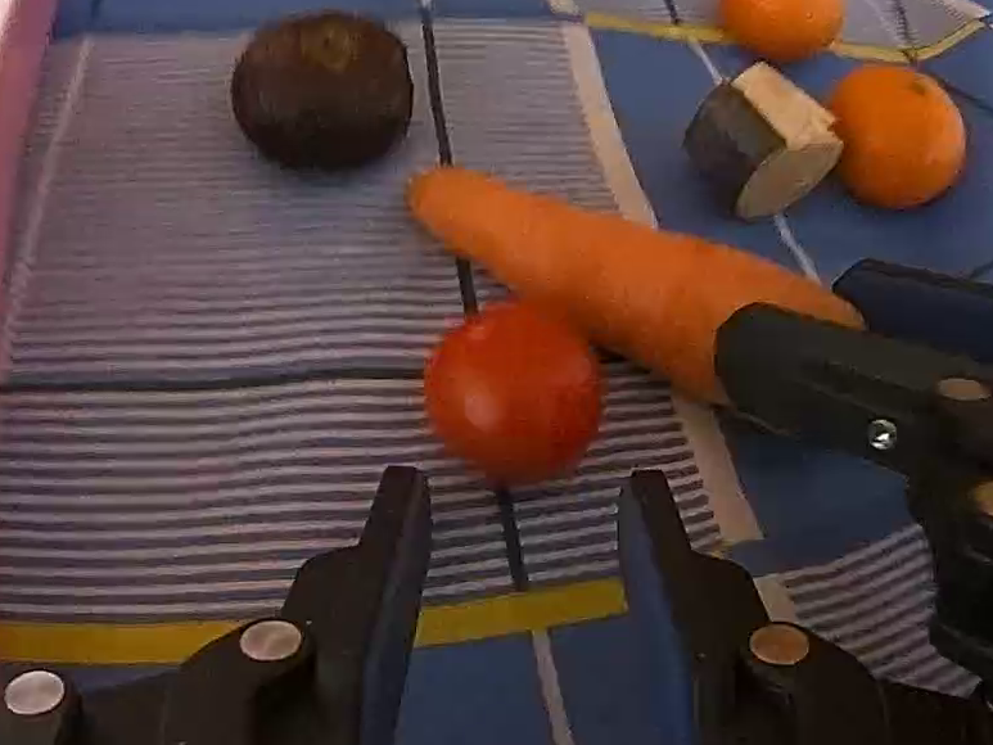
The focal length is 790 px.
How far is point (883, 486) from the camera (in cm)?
13.7
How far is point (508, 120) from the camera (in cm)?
18.8
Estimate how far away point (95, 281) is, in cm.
13.9
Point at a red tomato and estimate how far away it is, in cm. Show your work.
Location: (515, 392)
Edge pixels: (442, 339), (590, 446)
Apparent size = √((590 - 442)² + (446 - 339)²) = 183 px
Real size ≈ 3.0 cm
Distance from the camera = focal length × real size / apparent size = 790 × 3.0 / 183 = 13.0 cm
